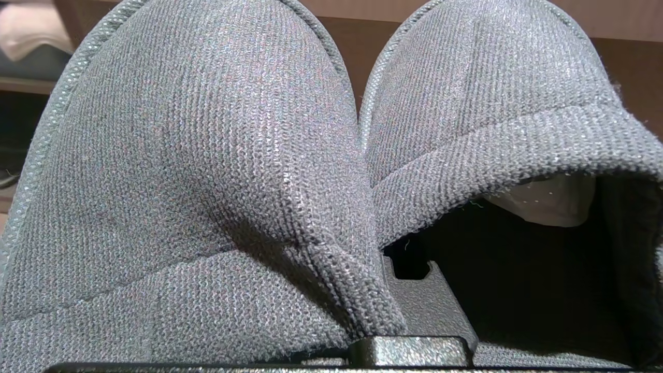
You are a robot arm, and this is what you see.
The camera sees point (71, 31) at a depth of 60.1 centimetres.
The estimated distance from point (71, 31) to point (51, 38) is 9.9 centimetres.
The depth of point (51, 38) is 65.5 centimetres.
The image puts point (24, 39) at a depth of 64.5 centimetres.
